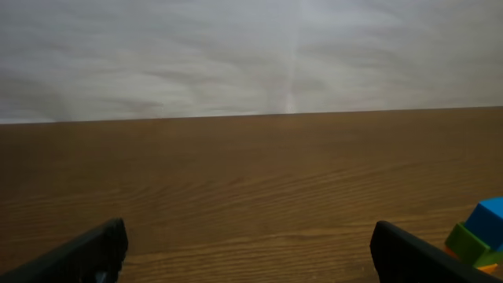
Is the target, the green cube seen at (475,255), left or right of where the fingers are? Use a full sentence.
To reach the green cube seen at (475,255), the hand has to go right.
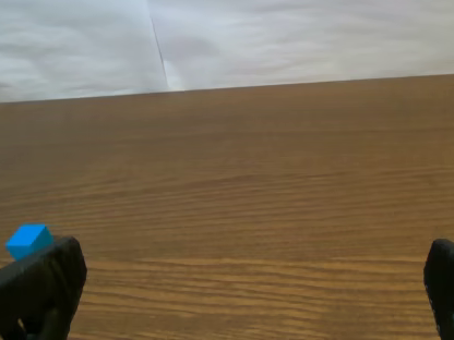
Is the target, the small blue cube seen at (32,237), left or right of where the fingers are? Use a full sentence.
To reach the small blue cube seen at (32,237), the hand has to go left.
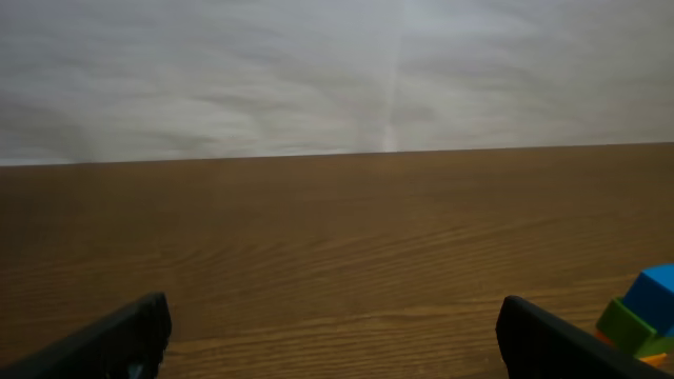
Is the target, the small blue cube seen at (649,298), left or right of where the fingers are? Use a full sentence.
To reach the small blue cube seen at (649,298), the hand has to go right.
